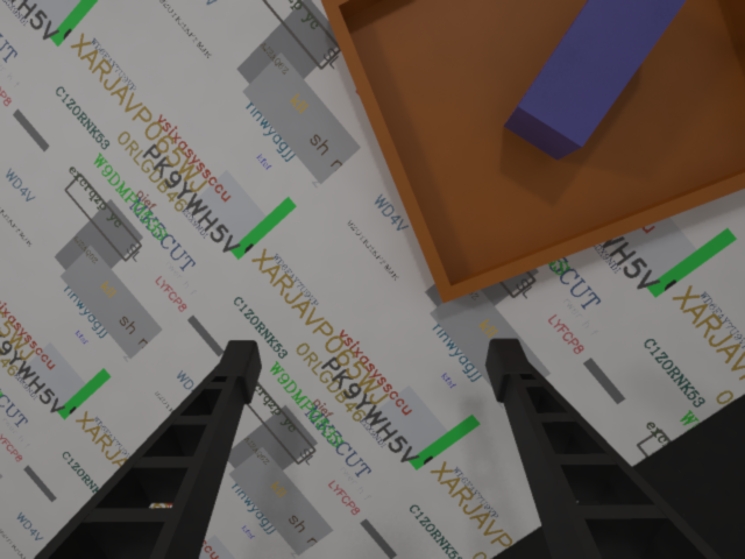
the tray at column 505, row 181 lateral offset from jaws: Right by 6.5 cm
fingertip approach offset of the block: 6.6 cm
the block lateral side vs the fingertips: Right
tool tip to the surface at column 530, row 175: 11.8 cm
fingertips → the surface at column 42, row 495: 25.8 cm
